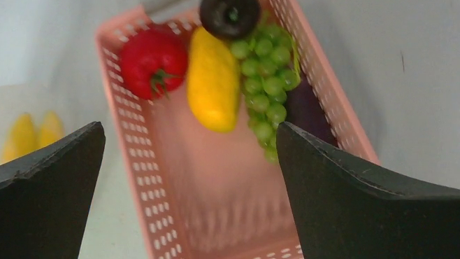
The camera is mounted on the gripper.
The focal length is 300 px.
(1) For the slowest grab of the red round fruit at (153, 61), should the gripper parked at the left or right edge of the picture be used?
[A] left
[B] right
Solution: B
(2) Taking min over x of the image's centre point and the red round fruit at (153, 61), which would be picked, the object or the centre?
[A] the object
[B] the centre
Solution: A
